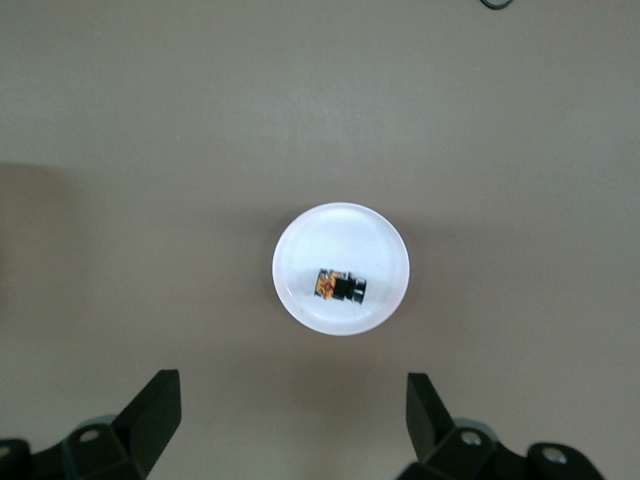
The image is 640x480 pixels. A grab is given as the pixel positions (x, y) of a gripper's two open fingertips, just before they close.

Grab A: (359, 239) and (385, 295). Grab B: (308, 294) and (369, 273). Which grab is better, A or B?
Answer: B

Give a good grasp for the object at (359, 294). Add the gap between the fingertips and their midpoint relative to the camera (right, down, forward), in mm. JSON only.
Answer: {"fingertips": [[338, 303], [341, 264]], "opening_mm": 56, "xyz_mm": [24, 58, 533]}

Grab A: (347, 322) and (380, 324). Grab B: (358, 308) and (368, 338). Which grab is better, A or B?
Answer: B

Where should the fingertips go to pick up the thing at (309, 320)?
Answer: [[338, 314], [340, 339]]

